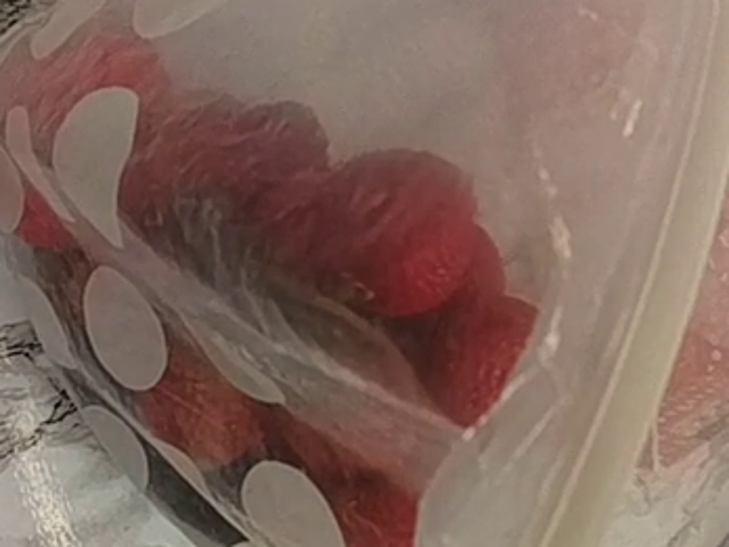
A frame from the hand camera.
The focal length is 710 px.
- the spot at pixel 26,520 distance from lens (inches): 9
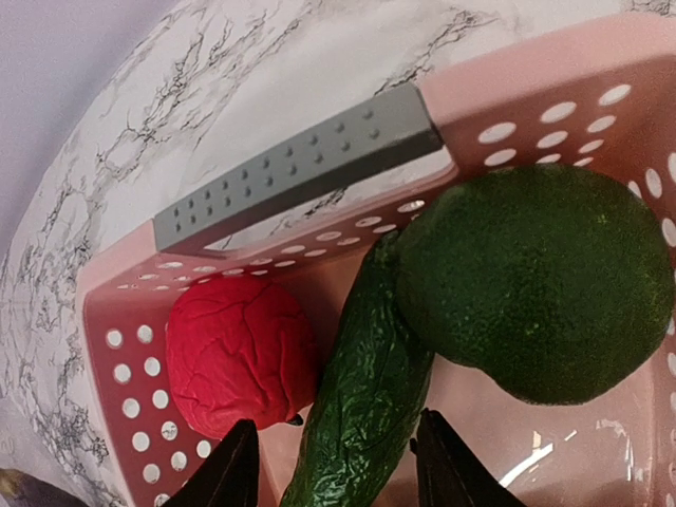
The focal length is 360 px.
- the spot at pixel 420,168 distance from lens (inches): 6
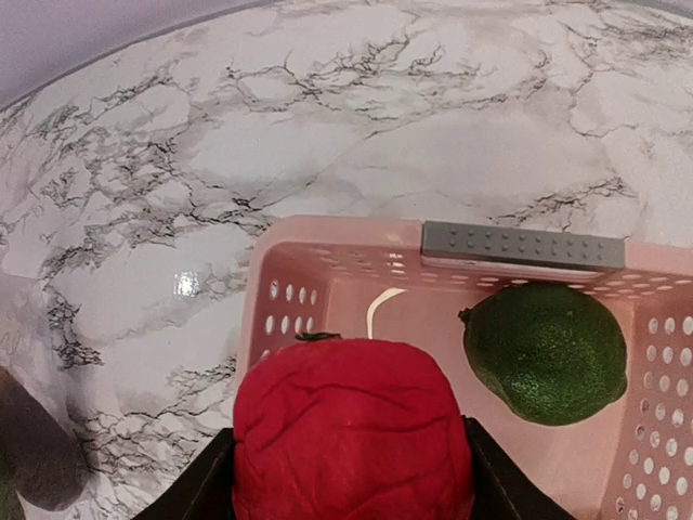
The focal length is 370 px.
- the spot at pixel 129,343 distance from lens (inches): 10
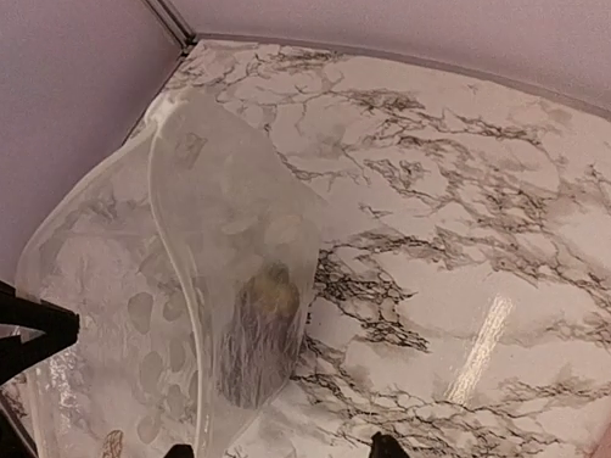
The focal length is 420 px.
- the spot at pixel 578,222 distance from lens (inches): 14
